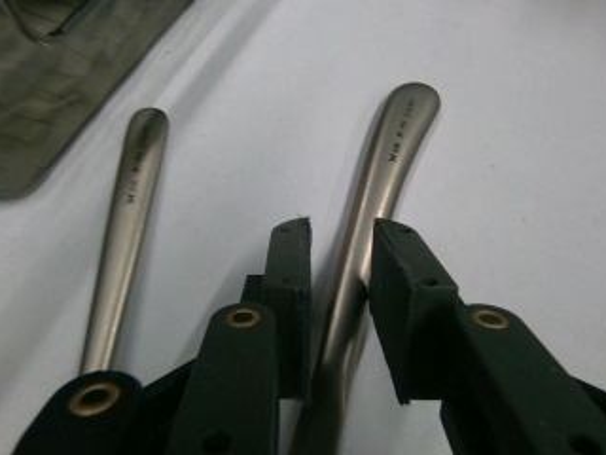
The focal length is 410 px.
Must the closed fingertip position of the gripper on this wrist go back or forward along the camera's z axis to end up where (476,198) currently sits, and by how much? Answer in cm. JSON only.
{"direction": "forward", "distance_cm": 2.2}

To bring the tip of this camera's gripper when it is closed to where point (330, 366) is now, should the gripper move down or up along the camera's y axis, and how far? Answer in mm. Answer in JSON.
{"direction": "down", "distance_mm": 29}

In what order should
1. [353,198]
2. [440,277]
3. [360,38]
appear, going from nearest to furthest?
[440,277], [353,198], [360,38]

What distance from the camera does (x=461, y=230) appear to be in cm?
13.0

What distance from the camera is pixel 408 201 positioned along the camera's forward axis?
133 millimetres

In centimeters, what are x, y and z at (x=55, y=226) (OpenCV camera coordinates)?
(-7.4, 0.0, 12.2)

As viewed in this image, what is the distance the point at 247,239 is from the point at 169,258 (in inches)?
0.91

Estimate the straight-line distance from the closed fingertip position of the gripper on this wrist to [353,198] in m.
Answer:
0.026

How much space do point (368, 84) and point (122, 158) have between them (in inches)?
3.58

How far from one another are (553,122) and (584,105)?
0.68 inches

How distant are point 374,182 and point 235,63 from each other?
0.234ft

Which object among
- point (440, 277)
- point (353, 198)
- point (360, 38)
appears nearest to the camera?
point (440, 277)

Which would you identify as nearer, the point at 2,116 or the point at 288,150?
the point at 2,116

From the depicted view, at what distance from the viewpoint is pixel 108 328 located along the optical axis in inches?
4.29

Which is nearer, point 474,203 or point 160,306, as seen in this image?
point 160,306

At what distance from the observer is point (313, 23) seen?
0.166m

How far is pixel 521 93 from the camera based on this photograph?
0.157 metres

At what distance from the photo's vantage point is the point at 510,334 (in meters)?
0.064

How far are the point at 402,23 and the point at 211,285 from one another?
13.2 cm

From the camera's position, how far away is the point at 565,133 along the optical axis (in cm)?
14.9

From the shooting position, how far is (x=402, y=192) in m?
0.134

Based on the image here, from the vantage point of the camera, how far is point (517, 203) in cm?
13.5

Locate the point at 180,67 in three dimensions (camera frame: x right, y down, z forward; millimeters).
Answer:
(-45, -59, 152)

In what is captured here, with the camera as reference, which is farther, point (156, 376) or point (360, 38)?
point (360, 38)

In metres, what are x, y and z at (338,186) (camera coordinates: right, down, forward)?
(0.011, -0.013, 0.134)

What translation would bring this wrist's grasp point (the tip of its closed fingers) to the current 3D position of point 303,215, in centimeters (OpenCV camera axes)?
(-1.0, -1.1, 1.5)

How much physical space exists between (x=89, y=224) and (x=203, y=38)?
85mm
